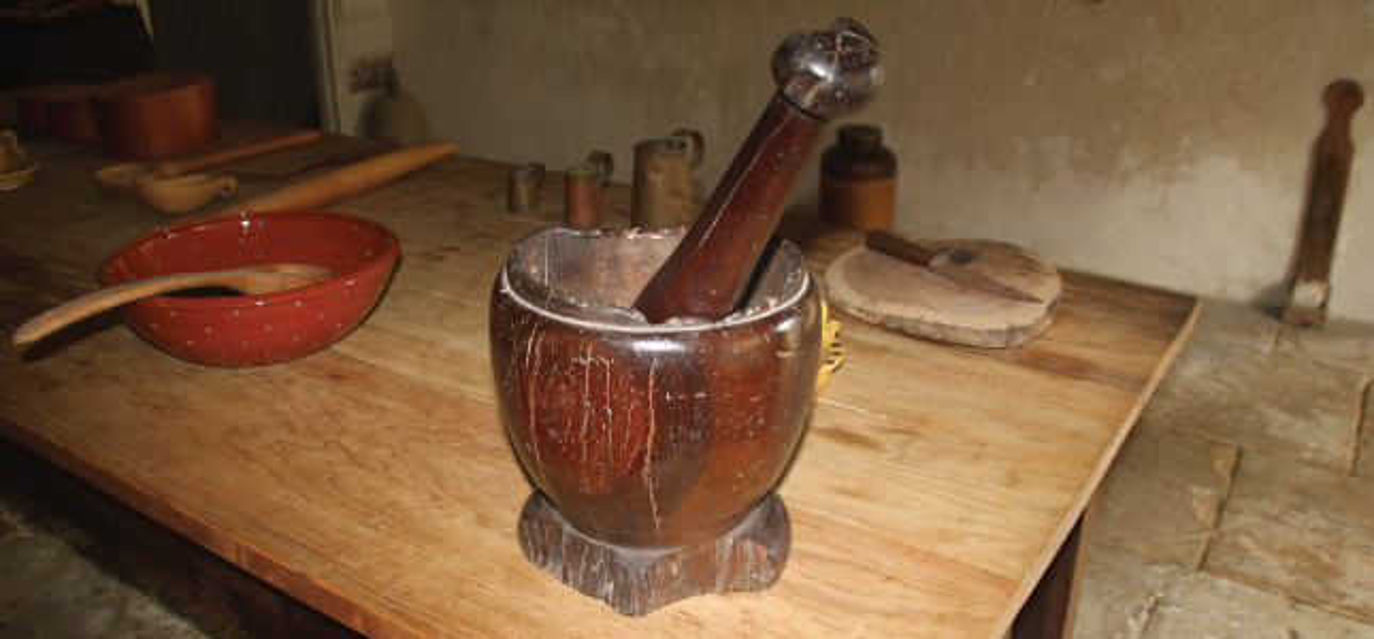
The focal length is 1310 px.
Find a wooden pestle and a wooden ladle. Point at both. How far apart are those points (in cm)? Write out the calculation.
Wooden pestle: pixel (765, 173), depth ≈ 87.2 cm
Wooden ladle: pixel (173, 282), depth ≈ 113.4 cm
Gap in the image plane ≈ 50.1 cm
Depth gap = 113.4 − 87.2 = 26.2 cm
Straight-line distance = √(gap in the image plane² + depth gap²) = √(50.1² + 26.2²) = 56.5 cm
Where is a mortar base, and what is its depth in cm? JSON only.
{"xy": [652, 565], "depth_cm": 92.1}
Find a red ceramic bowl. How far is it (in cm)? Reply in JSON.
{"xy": [265, 312], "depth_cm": 116.7}
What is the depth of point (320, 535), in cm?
99.1
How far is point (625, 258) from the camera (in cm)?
102.4
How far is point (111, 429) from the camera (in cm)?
112.2
